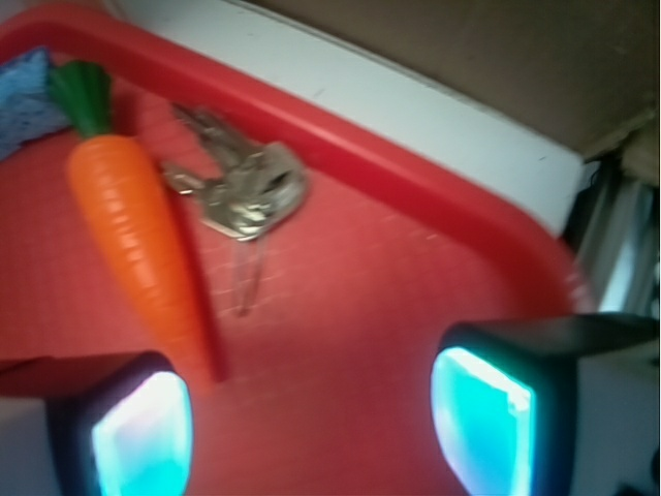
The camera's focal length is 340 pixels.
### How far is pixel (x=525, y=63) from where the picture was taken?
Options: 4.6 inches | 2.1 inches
4.6 inches

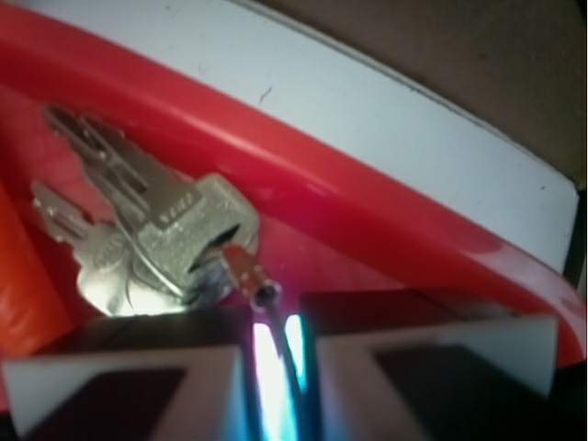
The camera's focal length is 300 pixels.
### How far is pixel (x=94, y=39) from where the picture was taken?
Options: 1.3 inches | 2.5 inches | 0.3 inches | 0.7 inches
2.5 inches

